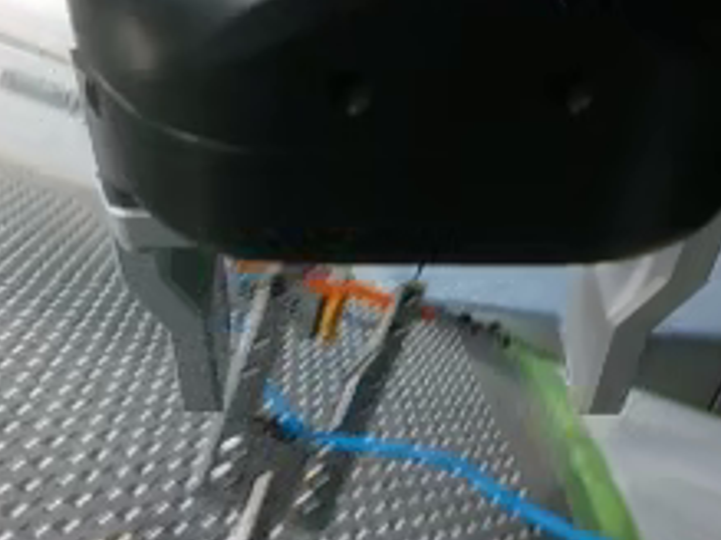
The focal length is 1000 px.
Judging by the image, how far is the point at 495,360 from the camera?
0.779 m

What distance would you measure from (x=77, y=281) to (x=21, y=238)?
0.220 ft

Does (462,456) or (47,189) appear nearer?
(462,456)

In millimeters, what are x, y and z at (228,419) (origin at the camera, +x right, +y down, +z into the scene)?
(-29, 32, 214)

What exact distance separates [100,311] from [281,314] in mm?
403

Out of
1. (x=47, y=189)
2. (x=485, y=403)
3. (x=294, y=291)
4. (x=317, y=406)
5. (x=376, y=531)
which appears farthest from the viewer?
(x=47, y=189)

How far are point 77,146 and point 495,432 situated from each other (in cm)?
80.3

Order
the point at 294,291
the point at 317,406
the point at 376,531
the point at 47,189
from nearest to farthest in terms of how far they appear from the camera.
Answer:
the point at 294,291, the point at 376,531, the point at 317,406, the point at 47,189

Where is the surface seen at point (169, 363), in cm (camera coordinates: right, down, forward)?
(-10.6, 5.2, 54.8)

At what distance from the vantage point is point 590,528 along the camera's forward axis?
0.542 m

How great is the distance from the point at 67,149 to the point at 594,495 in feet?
2.883

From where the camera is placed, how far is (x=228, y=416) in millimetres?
214

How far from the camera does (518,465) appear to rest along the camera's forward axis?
0.591m

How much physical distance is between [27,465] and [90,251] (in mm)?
301

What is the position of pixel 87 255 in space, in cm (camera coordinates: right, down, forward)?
(-18.5, -1.0, 67.3)

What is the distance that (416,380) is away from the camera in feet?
2.190

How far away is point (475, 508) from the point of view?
1.683 ft

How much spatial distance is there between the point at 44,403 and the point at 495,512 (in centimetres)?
23.4

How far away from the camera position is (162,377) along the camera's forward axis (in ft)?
1.733

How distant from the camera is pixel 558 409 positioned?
72.2cm

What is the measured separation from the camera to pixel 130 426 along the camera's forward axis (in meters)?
0.461

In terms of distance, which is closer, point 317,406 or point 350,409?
point 350,409
